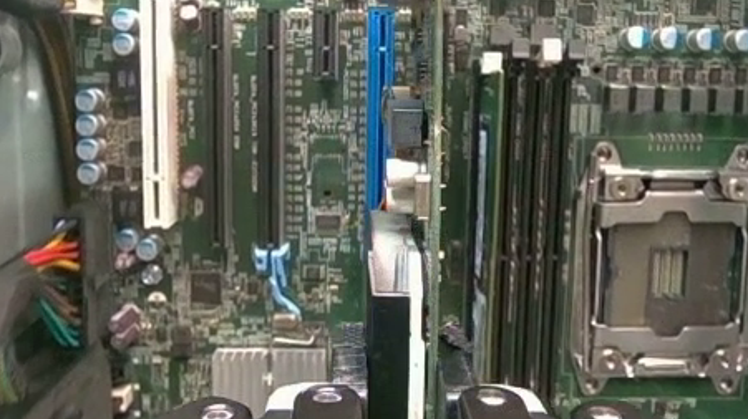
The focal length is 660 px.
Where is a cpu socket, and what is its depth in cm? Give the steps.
Location: (669, 239)
Edges: (665, 378), (669, 169)
Size in pixels = √((669 − 665)² + (378 − 169)²) = 209 px
Physical size ≈ 8.4 cm
Distance = focal length × physical size ÷ size in pixels = 660 × 8.4 ÷ 209 = 26.5 cm
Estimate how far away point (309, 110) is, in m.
0.250
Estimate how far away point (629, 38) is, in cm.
24.0
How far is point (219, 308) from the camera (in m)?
0.256
